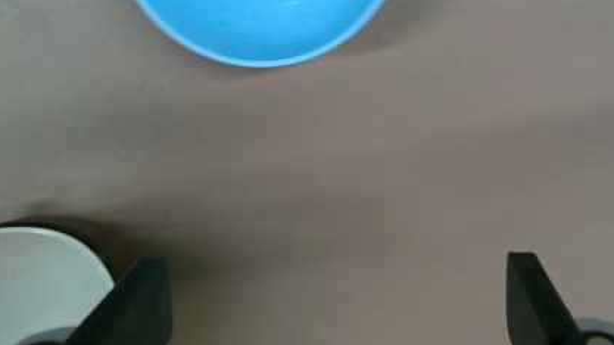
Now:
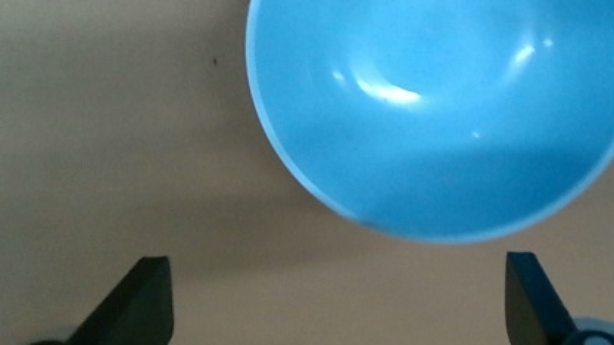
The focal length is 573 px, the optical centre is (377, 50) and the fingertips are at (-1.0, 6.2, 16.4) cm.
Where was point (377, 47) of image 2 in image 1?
out of view
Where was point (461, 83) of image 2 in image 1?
out of view
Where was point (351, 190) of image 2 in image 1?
[226, 44]
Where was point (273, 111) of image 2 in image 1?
out of view
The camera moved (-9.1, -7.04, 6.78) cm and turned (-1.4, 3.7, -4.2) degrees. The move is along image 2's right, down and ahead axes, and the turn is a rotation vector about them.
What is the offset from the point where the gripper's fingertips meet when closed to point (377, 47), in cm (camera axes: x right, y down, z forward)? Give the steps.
In image 1: out of view, so can't triangulate
Depth ≈ 23.4 cm
Right of the camera = (x - centre x) × depth / focal length = (377 - 377) × 23.4 / 573 = 0.0 cm
Down from the camera = (y - centre y) × depth / focal length = (47 - 50) × 23.4 / 573 = -0.1 cm
Offset = (right, down, depth) - fingertips = (0.0, -0.1, 23.4) - (-1.0, 6.2, 16.4) = (1.0, -6.3, 7.0) cm
Between the fingers? no
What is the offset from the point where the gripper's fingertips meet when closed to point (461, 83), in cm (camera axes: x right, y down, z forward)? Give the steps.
In image 1: out of view, so can't triangulate
Depth ≈ 23.8 cm
Right of the camera = (x - centre x) × depth / focal length = (461 - 377) × 23.8 / 573 = 3.5 cm
Down from the camera = (y - centre y) × depth / focal length = (83 - 50) × 23.8 / 573 = 1.4 cm
Offset = (right, down, depth) - fingertips = (3.5, 1.4, 23.8) - (-1.0, 6.2, 16.4) = (4.5, -4.8, 7.4) cm
Between the fingers? no
